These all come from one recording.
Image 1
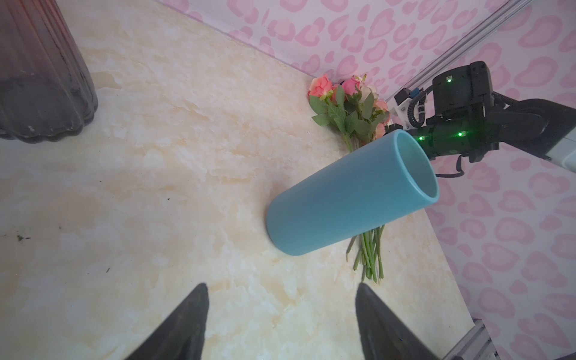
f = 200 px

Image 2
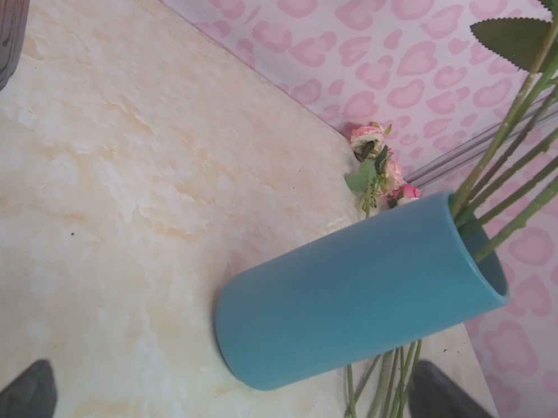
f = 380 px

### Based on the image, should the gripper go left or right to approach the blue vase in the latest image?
right

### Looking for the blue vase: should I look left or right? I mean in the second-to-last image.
right

